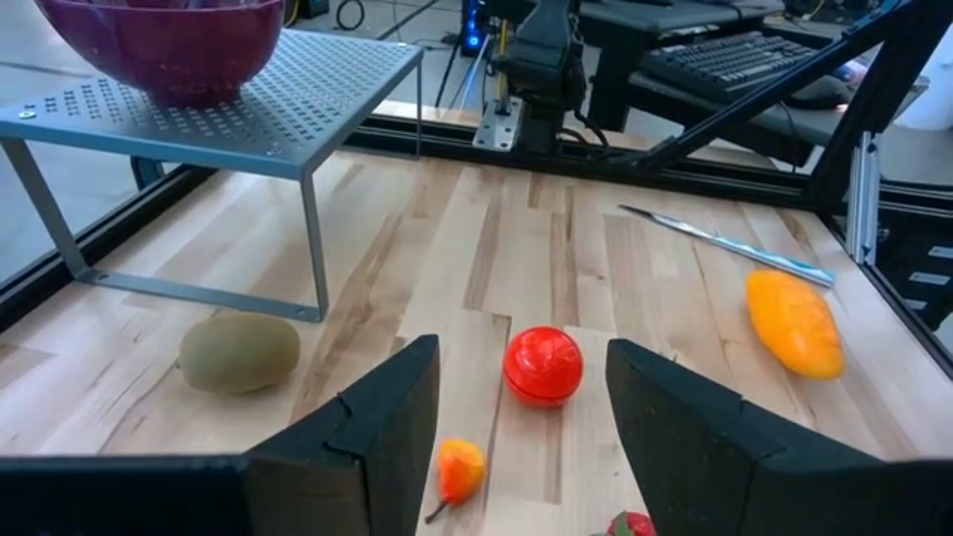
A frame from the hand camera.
the kiwi camera range (centimeters): 30
breadth of the kiwi (centimeters): 5
